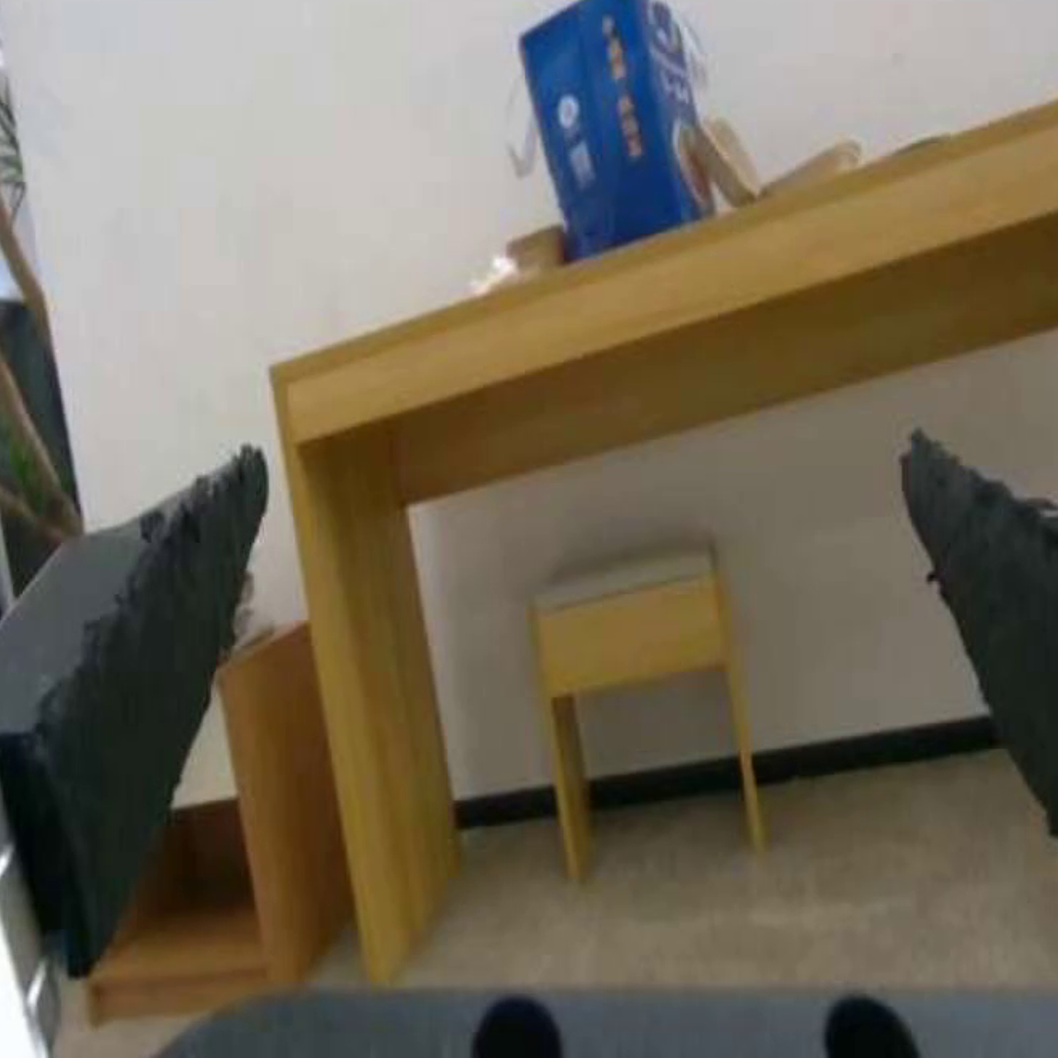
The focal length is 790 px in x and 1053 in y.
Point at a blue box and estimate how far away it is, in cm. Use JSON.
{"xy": [607, 78], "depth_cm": 114.9}
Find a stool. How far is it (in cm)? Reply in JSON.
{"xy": [640, 620], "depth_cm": 132.8}
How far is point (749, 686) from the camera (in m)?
1.531
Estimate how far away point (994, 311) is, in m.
1.325
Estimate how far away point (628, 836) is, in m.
1.489
